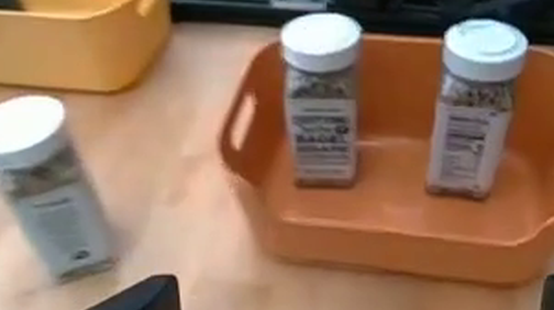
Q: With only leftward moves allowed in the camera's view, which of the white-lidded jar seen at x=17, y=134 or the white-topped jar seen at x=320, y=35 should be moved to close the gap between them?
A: The white-topped jar
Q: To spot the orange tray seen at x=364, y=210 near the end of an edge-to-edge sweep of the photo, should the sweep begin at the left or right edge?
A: Left
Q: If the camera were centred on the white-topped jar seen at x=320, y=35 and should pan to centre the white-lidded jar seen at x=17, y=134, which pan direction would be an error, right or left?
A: Right
